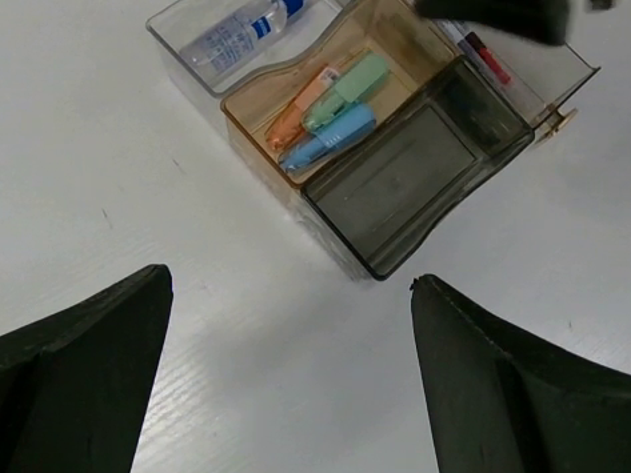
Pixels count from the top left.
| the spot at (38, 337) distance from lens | 4 in |
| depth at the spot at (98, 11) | 16 in |
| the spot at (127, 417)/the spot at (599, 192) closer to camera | the spot at (127, 417) |
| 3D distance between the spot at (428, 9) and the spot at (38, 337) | 9 in |
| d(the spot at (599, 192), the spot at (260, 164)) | 11 in |
